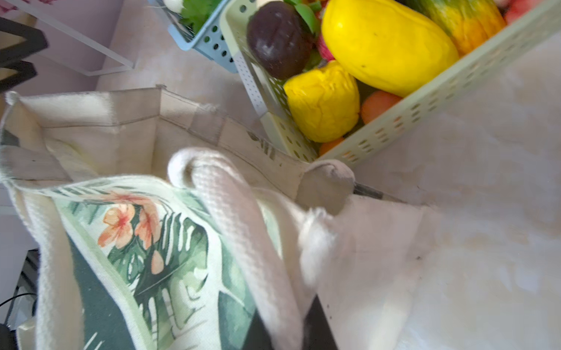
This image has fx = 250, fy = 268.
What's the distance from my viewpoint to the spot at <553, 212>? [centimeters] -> About 17.4cm.
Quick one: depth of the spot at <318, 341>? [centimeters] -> About 6.8cm.
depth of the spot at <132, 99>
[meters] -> About 0.174m.
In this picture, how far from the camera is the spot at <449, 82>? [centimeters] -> About 15.8cm.
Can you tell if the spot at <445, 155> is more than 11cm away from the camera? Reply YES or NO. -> YES.
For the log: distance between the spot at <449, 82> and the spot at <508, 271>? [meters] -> About 0.136m.
